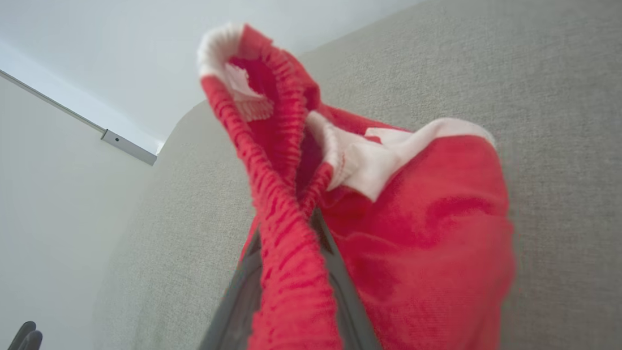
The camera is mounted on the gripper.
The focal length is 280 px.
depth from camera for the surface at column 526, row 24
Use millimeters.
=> 204
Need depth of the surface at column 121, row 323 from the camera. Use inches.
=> 14.1
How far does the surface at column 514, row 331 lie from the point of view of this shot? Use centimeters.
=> 11.8
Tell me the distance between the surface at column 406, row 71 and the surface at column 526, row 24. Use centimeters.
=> 8.6
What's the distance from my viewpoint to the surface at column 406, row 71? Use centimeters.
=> 25.3
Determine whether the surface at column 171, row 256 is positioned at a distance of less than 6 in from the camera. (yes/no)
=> no
